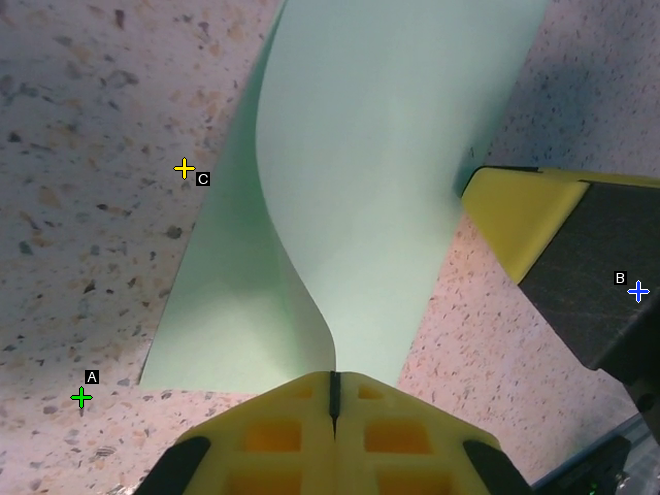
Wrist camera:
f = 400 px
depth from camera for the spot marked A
10.0 centimetres.
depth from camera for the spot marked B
10.9 centimetres.
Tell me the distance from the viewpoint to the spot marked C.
9.9 centimetres.
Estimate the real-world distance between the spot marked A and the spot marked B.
14.9 centimetres.
